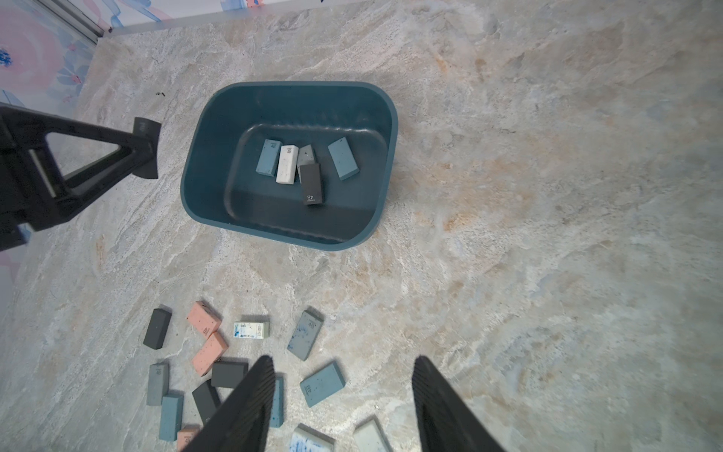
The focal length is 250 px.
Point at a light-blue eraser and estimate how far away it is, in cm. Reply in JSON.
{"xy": [340, 151], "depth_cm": 30.9}
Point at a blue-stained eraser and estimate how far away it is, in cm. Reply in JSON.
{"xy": [325, 382], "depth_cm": 26.7}
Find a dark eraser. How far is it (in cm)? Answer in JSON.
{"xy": [159, 322], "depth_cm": 34.0}
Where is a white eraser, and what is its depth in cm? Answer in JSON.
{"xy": [290, 151], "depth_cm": 32.0}
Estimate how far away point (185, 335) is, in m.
0.34
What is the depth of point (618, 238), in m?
0.23
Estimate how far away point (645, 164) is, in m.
0.23
